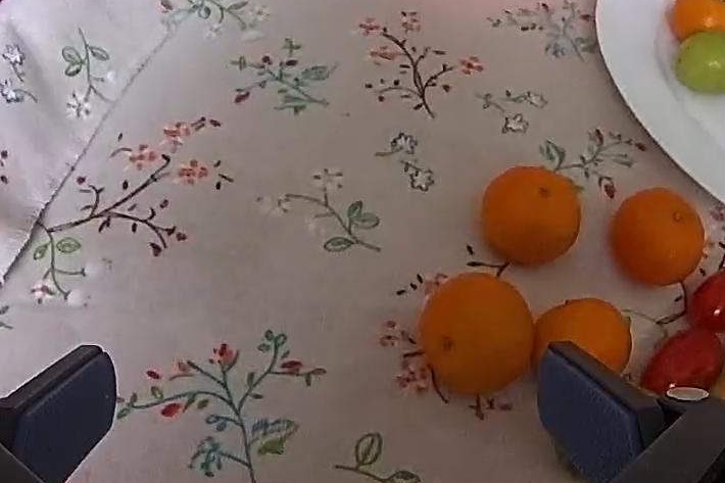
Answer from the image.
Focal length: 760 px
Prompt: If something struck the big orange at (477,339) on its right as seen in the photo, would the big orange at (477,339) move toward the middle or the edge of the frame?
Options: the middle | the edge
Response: the middle

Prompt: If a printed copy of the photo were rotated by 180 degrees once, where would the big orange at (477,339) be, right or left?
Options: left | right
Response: left

